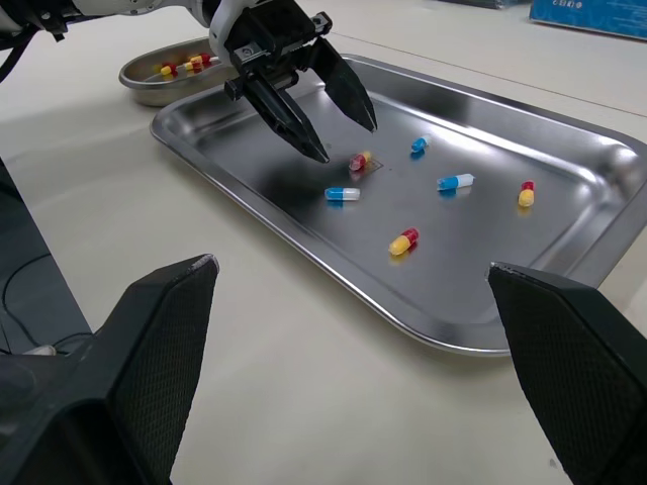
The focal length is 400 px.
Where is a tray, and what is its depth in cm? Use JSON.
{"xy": [587, 169], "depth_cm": 25.8}
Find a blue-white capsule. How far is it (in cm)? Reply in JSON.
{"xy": [336, 192], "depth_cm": 25.3}
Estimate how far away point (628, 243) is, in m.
0.18
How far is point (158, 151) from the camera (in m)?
0.32
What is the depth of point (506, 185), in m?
0.26
